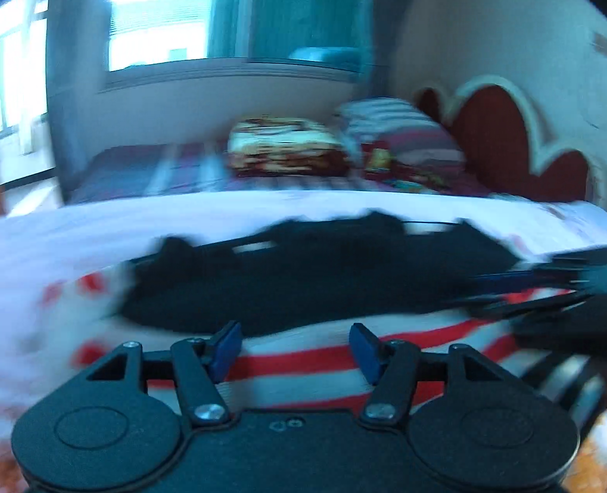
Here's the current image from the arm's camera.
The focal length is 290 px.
> What depth would a depth sensor at the camera report for the point at (515, 214) in centimetres? Roughly is fine. Just the number.
41
> Give a pixel on any bedsheet, and its distance along the optical axis in centimetres.
(225, 213), 29 centimeters
> Can you see a striped sweater? (Y/N)
Y
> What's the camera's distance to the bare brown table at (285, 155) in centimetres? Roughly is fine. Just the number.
Not found
> Locate any garment and estimate the distance from the camera (centimetres).
(342, 268), 23 centimeters
